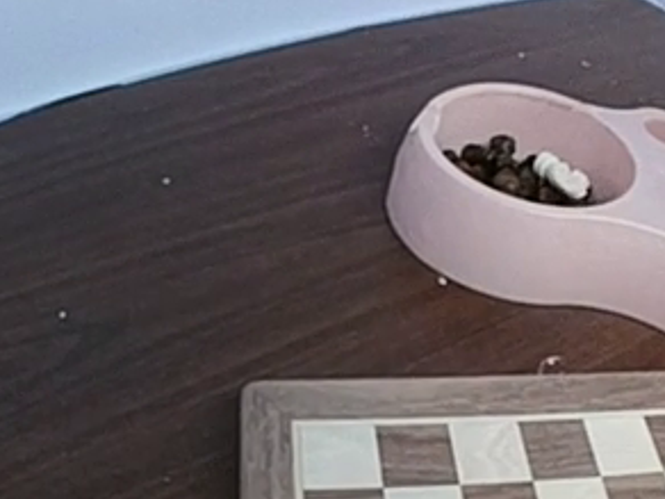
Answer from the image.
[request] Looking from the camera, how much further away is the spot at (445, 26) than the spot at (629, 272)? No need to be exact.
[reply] Approximately 11 in.
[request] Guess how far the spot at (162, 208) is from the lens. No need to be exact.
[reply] Approximately 17 in.
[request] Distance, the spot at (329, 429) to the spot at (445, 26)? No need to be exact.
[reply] Approximately 19 in.
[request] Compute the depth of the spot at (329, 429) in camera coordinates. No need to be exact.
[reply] Approximately 12 in.
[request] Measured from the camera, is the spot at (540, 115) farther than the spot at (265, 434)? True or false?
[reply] True.
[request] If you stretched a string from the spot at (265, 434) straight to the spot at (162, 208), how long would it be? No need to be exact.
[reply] Approximately 7 in.
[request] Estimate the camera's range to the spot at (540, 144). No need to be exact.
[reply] Approximately 19 in.
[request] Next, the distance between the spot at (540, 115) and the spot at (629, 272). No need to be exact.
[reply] Approximately 5 in.
